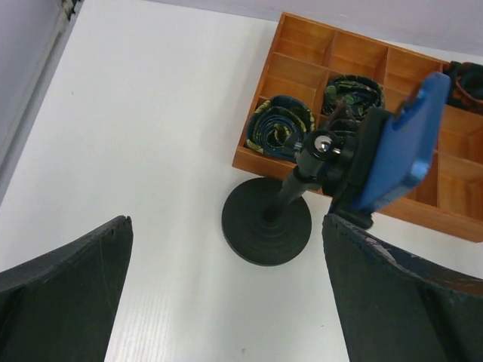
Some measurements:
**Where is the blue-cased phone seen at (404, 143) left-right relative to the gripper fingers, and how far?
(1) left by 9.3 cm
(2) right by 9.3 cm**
(2)

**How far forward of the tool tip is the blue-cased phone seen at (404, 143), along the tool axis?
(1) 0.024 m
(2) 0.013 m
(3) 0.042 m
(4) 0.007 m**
(3)

